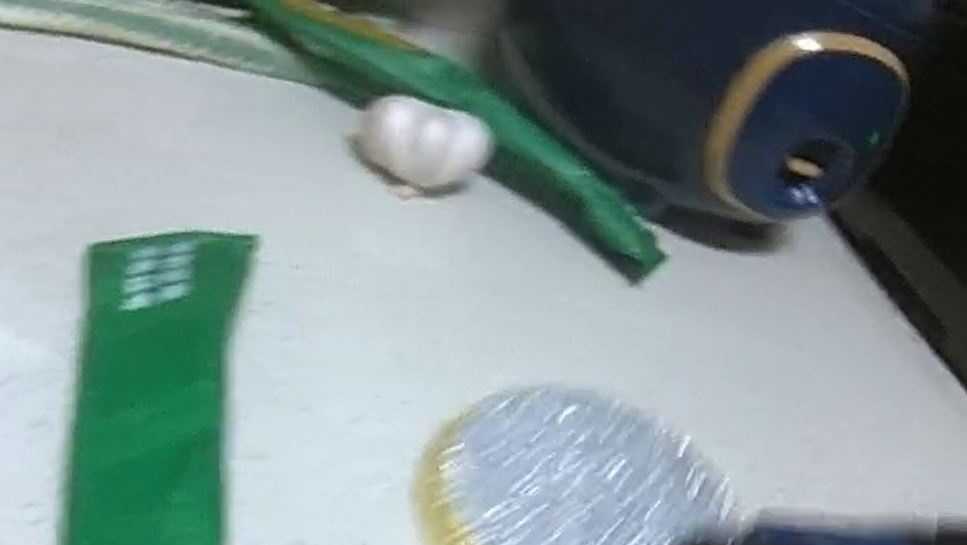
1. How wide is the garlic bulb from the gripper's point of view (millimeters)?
Roughly 39 millimetres
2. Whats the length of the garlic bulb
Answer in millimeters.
Roughly 56 millimetres
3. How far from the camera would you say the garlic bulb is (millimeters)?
Roughly 389 millimetres
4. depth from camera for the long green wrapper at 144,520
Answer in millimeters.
Roughly 200 millimetres
